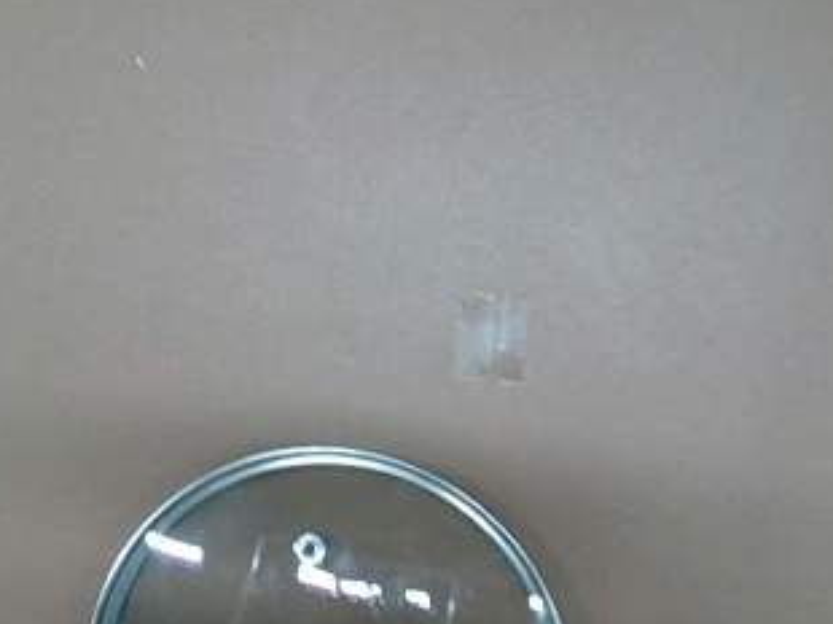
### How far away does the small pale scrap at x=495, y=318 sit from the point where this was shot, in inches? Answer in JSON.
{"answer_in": 14.2}

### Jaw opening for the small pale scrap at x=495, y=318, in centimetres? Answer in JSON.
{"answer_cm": 2.3}

